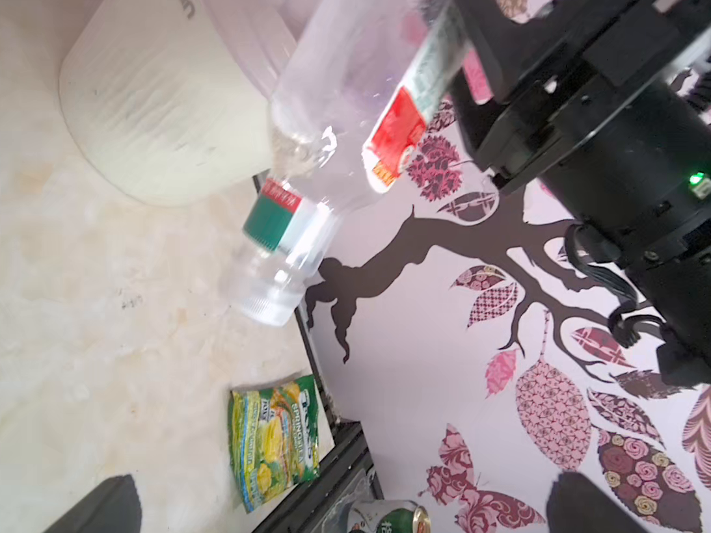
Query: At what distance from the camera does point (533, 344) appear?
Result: Approximately 607 mm.
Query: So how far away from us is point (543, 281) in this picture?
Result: Its depth is about 587 mm.
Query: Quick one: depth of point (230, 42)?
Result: Roughly 336 mm from the viewpoint.
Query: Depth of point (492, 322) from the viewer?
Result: Maybe 628 mm.
